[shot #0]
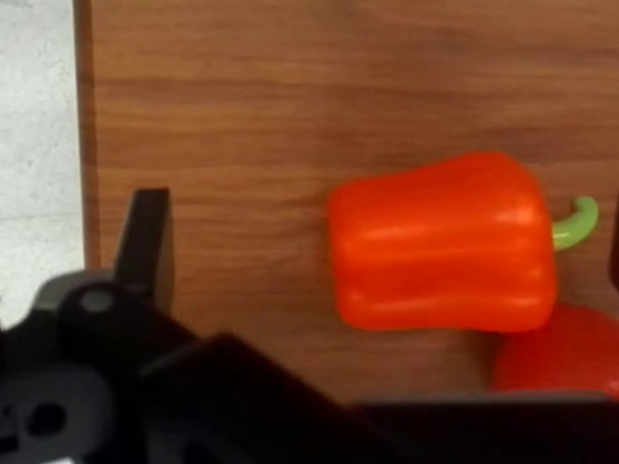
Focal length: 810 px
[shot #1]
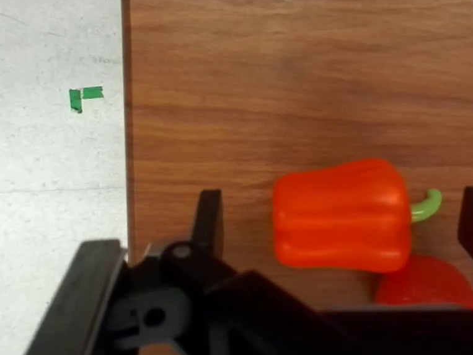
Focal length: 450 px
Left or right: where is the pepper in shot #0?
Right
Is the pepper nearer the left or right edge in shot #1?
Right
